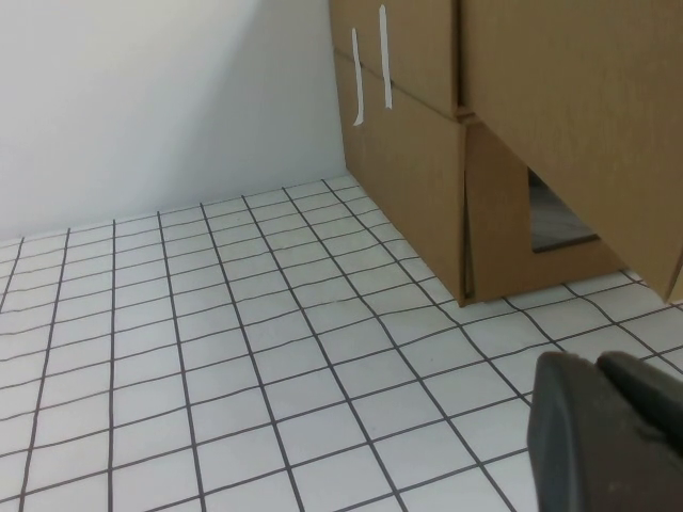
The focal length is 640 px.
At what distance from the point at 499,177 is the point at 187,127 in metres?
0.396

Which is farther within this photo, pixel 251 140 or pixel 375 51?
pixel 251 140

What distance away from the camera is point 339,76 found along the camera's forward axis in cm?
70.6

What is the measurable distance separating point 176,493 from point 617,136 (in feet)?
0.925

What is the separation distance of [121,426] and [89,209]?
15.00 inches

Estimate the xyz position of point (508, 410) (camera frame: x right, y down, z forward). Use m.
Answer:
(0.102, 0.086, 0.382)

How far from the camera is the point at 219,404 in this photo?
41.8cm

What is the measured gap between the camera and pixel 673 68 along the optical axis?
0.717ft

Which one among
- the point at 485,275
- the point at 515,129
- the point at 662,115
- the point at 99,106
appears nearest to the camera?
the point at 662,115

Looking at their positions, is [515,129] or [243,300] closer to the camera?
[515,129]

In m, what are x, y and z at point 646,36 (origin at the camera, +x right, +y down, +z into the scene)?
(0.109, -0.080, 0.229)

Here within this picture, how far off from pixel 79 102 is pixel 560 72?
536 millimetres

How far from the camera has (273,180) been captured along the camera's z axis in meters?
0.761

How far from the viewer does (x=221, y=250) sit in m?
0.629

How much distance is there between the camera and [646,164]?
0.799ft

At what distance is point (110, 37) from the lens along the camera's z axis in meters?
0.653

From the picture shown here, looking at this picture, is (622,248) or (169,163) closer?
(622,248)

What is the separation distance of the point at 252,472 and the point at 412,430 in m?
0.094

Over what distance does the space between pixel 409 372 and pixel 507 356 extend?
0.066 m

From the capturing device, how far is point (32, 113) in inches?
26.31

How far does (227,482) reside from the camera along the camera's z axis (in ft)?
1.171

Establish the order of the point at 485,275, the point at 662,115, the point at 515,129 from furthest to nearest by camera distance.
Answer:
the point at 485,275
the point at 515,129
the point at 662,115

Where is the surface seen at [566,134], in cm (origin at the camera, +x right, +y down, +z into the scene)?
(10.4, -5.9, 29.4)
